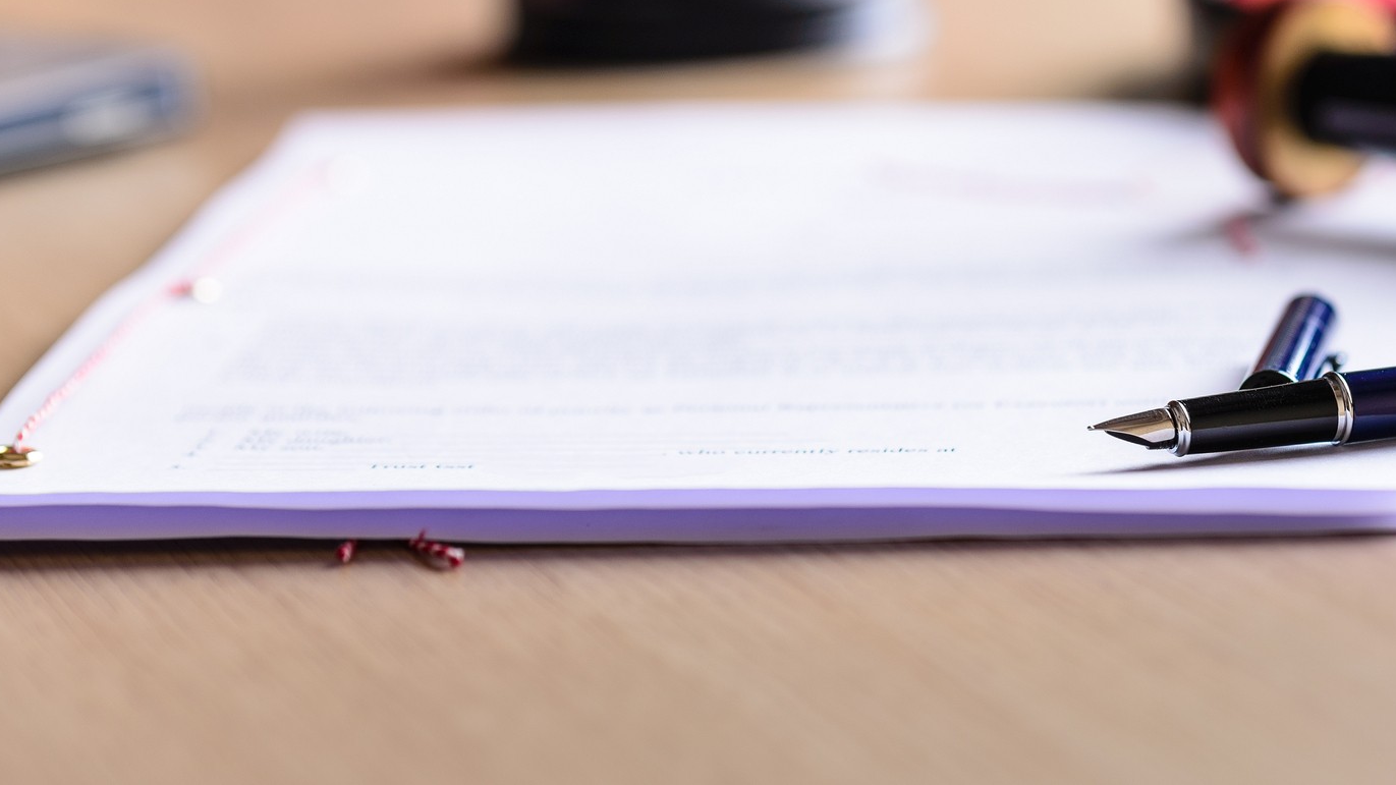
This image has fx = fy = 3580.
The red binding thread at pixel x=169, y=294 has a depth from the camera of 57.9 centimeters.
